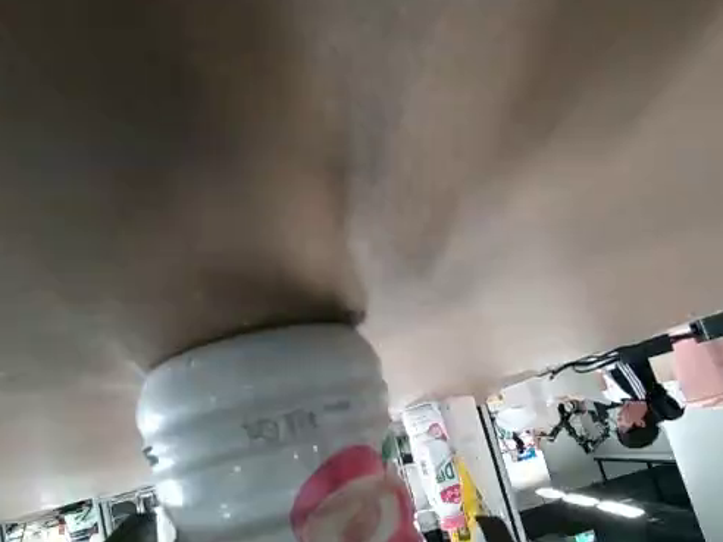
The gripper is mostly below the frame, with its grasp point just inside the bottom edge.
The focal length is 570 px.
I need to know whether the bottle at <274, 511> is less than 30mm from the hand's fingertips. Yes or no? no
